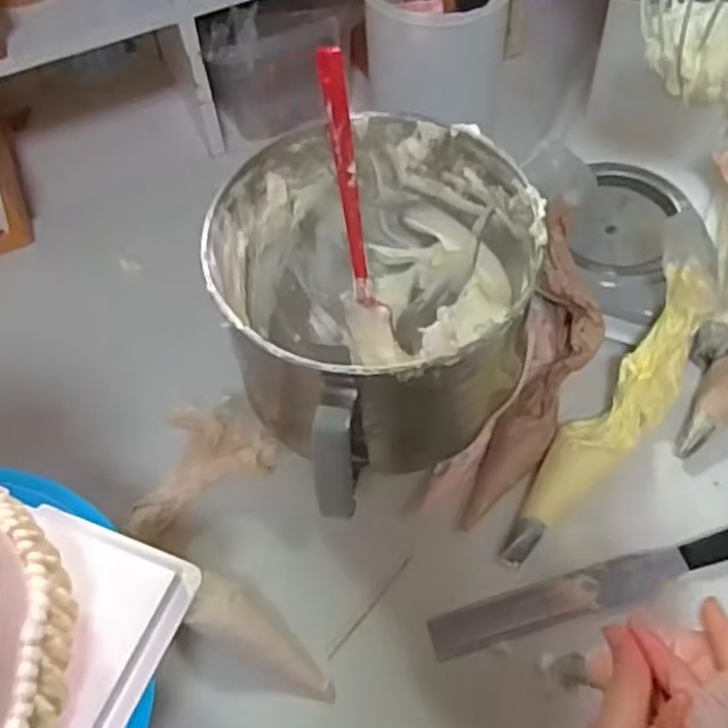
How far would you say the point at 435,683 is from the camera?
571 mm

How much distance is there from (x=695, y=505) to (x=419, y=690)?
0.266 metres

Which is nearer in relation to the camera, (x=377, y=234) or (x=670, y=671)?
(x=670, y=671)

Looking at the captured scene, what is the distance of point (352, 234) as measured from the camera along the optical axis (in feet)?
2.002

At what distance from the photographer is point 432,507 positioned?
24.55 inches

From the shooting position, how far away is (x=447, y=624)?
1.942ft

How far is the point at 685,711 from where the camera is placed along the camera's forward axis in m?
0.357

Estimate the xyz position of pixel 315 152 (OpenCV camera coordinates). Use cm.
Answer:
(-3.7, -15.9, 60.2)

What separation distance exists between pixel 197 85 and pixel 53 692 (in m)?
0.609

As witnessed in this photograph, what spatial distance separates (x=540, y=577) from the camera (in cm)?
62.1

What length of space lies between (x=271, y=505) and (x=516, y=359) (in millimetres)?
229

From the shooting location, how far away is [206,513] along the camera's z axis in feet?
2.048

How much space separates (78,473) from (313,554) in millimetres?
243

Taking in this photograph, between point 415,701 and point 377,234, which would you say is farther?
point 377,234

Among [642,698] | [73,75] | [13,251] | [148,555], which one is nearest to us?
[642,698]

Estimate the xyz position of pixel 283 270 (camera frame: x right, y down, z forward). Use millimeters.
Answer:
(-67, -77, 660)

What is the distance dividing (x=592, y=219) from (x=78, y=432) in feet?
1.741

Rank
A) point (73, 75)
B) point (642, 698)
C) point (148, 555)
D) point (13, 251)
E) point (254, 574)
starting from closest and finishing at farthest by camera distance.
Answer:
point (642, 698) → point (148, 555) → point (254, 574) → point (13, 251) → point (73, 75)

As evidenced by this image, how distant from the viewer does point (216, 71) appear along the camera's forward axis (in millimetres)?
817

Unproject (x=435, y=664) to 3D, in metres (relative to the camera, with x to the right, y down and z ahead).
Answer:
(0.053, 0.222, 0.578)

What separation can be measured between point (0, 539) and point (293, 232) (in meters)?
0.337

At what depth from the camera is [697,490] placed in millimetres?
639

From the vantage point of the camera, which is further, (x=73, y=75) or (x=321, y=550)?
(x=73, y=75)
